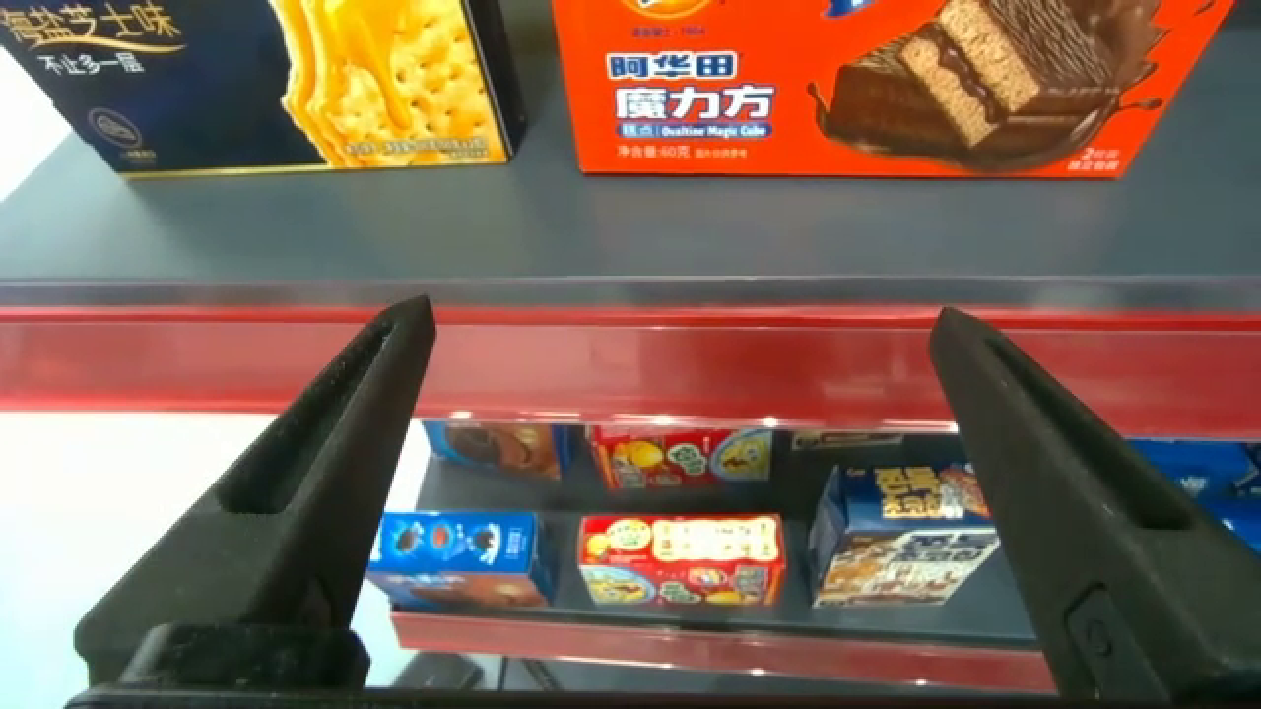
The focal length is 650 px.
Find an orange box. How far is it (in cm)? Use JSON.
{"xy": [730, 87], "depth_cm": 20.3}
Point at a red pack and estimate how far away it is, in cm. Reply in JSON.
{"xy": [651, 455], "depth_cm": 54.4}
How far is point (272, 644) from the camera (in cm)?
6.8
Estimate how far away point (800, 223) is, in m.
0.21
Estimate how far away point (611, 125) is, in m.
0.22
